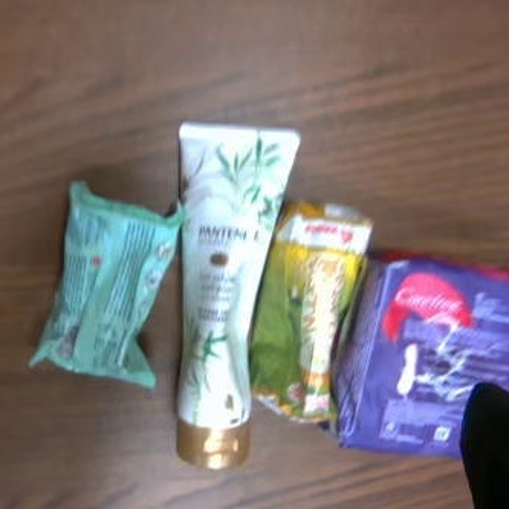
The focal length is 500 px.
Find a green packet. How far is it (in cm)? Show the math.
Location: (121, 239)
Edge pixels: (92, 374), (124, 204)
Size in pixels = √((124 - 92)² + (374 - 204)²) = 173 px
Actual size ≈ 10.9 cm
Depth = focal length · actual size / size in pixels = 500 · 10.9 / 173 = 31.5 cm
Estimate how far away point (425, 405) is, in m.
0.30
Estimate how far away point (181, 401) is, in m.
0.31
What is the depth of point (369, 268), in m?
0.30
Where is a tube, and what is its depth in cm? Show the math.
Location: (237, 158)
Edge pixels: (237, 464), (239, 127)
Size in pixels = √((239 - 237)² + (464 - 127)²) = 337 px
Actual size ≈ 21.1 cm
Depth = focal length · actual size / size in pixels = 500 · 21.1 / 337 = 31.3 cm
